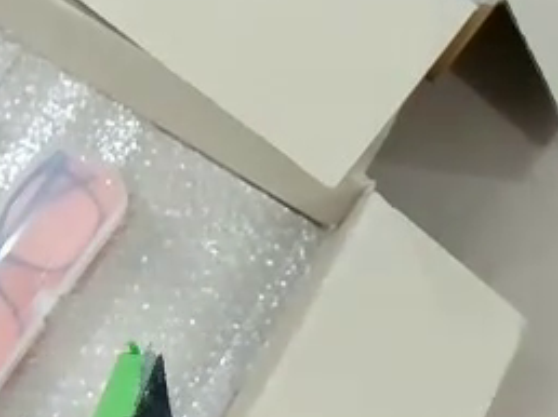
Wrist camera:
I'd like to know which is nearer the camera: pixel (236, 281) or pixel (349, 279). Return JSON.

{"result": "pixel (349, 279)"}

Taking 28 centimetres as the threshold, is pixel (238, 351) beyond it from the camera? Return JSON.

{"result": true}

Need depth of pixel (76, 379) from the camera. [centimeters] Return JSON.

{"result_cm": 42.6}

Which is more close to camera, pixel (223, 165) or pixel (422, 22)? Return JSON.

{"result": "pixel (422, 22)"}

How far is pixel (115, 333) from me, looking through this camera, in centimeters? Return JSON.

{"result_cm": 43.5}

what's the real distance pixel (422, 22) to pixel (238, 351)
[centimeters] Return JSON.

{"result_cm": 20.6}

